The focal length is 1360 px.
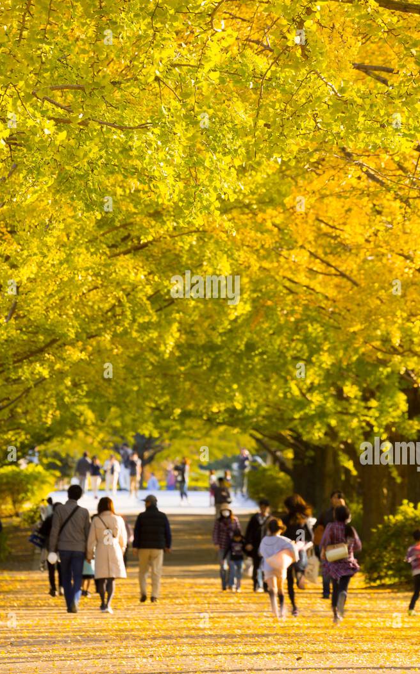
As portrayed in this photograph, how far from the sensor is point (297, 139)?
40.5 feet

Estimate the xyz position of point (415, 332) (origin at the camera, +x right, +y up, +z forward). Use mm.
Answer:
(3114, 63, 20637)

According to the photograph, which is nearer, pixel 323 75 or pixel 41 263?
pixel 323 75

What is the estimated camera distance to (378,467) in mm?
31717

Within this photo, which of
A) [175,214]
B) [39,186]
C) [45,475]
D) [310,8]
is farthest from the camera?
[45,475]

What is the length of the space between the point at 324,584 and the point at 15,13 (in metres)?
15.7

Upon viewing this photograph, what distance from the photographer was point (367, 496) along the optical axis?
3185cm

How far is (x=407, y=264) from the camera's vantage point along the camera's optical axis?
67.9ft

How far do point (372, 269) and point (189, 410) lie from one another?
17549mm

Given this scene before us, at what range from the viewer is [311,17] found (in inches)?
423

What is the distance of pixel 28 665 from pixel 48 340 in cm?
995

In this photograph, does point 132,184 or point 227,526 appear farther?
point 227,526

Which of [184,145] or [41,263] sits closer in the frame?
[184,145]

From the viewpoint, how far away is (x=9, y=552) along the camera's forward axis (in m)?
38.9

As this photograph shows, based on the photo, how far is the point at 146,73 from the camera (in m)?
11.9

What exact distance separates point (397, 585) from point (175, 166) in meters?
17.1

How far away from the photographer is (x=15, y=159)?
487 inches

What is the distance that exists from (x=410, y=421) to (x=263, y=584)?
504 cm

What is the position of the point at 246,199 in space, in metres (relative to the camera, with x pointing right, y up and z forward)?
(0.62, 2.32, 22.86)

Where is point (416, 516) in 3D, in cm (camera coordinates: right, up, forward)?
(413, -359, 2722)

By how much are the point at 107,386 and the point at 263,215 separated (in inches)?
292

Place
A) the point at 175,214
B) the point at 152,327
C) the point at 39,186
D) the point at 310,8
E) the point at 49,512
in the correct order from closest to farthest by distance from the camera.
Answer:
1. the point at 310,8
2. the point at 39,186
3. the point at 175,214
4. the point at 152,327
5. the point at 49,512

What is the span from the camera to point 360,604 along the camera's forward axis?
75.6 feet
